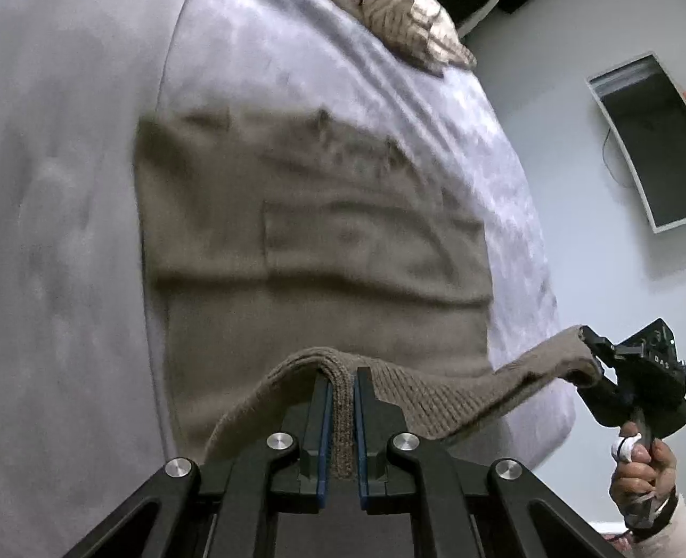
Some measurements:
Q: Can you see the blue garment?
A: no
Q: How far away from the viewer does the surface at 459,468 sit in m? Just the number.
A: 0.069
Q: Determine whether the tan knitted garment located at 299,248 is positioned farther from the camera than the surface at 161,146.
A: yes
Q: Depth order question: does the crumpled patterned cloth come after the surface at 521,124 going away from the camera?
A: no
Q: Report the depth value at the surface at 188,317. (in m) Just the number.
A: 0.236
